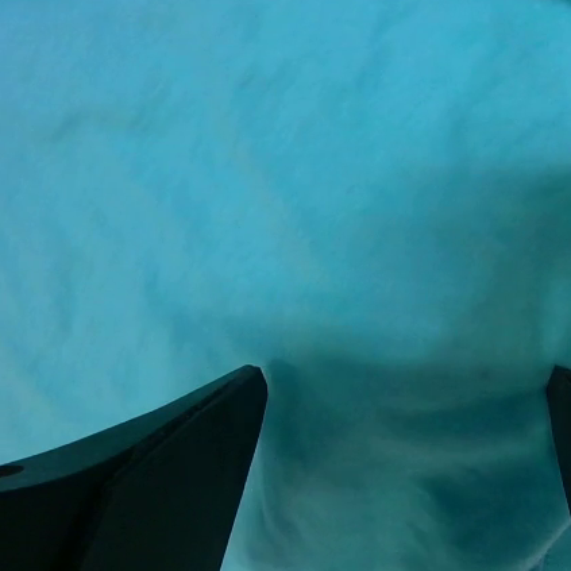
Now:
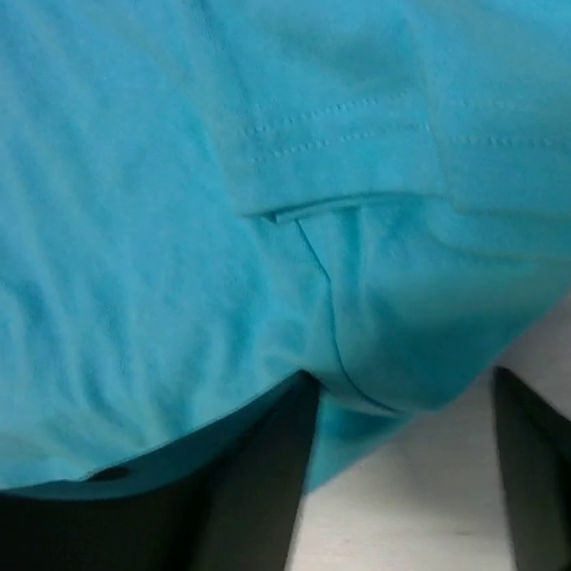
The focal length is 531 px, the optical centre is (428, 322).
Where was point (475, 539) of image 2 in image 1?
out of view
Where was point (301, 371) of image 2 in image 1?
on the gripper
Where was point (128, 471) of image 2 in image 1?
on the gripper
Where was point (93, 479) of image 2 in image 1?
on the gripper
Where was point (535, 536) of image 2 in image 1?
on the gripper
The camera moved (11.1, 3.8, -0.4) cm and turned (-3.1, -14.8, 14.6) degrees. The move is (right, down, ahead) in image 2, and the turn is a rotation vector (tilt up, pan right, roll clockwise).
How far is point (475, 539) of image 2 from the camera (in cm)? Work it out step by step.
Same point in image 1: out of view, so can't triangulate
Depth by eye ≈ 17.6 cm
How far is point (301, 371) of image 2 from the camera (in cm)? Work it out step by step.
Same point in image 1: it moves with the camera, so can't triangulate
Depth by eye ≈ 13.7 cm
